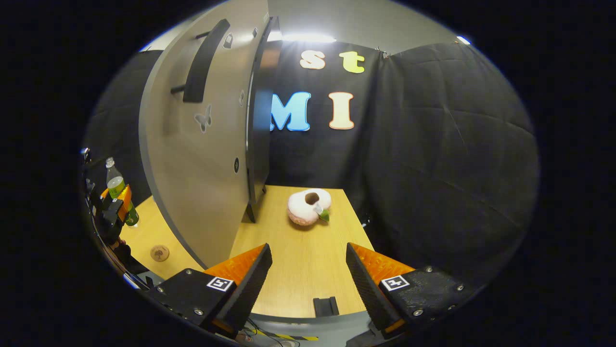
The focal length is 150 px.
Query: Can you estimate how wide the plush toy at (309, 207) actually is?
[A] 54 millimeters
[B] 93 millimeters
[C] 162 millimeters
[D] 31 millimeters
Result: [C]
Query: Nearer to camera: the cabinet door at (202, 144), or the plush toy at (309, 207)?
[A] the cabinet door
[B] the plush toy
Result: [A]
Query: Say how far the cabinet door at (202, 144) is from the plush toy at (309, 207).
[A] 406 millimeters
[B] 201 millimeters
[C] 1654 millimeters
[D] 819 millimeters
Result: [A]
